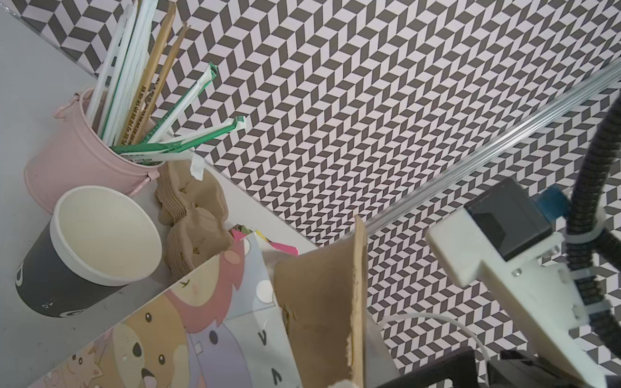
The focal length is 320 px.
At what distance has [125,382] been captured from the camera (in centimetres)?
15.3

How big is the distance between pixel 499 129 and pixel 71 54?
0.945 m

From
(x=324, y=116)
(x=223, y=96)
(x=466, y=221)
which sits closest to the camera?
(x=466, y=221)

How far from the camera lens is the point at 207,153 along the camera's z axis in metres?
0.706

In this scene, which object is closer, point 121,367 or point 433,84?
point 121,367

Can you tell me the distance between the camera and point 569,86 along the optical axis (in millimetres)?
838

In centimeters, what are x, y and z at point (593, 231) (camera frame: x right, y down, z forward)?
(12.3, 1.5, 13.7)

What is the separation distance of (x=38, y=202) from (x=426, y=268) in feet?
2.729

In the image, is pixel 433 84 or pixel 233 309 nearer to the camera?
pixel 233 309

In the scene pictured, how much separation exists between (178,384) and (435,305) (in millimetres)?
809

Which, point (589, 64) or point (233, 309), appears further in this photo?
point (589, 64)

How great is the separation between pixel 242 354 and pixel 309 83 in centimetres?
61.0

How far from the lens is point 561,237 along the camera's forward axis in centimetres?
14.0

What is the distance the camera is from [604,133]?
0.411 ft

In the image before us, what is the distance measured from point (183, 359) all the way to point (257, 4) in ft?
1.834

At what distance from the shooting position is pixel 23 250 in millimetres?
313

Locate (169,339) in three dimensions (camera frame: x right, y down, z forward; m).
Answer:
(-0.068, 0.066, 0.144)

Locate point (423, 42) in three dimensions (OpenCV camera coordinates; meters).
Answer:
(0.225, -0.273, 0.678)

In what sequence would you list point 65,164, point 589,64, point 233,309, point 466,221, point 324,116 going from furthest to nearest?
1. point 589,64
2. point 324,116
3. point 65,164
4. point 466,221
5. point 233,309

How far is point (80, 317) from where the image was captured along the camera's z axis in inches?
12.49

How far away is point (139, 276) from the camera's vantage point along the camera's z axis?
277 mm

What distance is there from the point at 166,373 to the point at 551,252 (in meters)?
0.188

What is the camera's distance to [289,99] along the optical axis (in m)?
0.682
